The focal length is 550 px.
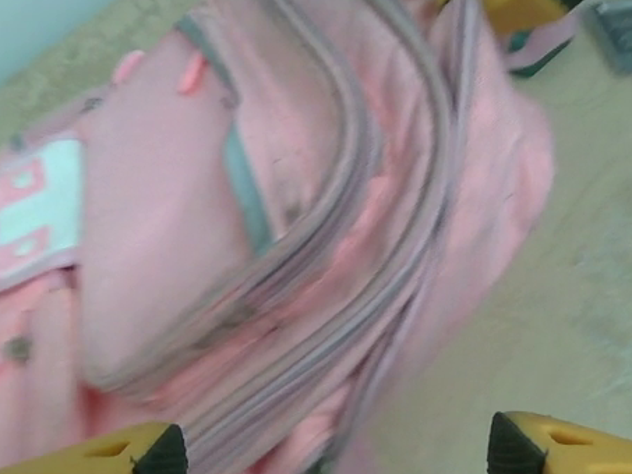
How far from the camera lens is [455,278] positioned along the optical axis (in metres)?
0.180

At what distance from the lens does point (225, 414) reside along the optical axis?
0.183 meters

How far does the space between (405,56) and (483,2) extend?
0.121 feet

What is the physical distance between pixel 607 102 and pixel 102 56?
0.476 metres

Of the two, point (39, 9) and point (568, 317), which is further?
point (39, 9)

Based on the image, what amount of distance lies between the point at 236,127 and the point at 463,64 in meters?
0.088

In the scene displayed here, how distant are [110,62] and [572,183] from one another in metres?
0.450

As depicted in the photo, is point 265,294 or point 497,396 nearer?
point 265,294

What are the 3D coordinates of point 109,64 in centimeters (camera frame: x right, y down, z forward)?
(-20.8, -17.4, 55.2)

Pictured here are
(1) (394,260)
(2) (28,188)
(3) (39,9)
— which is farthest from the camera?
(3) (39,9)

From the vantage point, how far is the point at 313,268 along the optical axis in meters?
0.182

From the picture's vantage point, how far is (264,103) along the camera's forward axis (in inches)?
8.52

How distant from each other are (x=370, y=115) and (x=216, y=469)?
0.134m

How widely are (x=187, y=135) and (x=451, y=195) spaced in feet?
0.465

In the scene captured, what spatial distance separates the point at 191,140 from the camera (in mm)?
259

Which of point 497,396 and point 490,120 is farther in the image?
point 497,396

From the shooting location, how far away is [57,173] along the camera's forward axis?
33.7 centimetres

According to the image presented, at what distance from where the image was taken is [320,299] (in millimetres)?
184

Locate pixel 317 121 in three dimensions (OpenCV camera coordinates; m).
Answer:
(0.001, -0.041, 0.197)

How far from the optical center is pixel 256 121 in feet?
0.696

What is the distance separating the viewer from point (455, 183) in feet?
0.575

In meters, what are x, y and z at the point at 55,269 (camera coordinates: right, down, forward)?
(-0.142, 0.018, 0.297)

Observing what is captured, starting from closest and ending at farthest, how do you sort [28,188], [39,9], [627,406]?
[627,406], [28,188], [39,9]
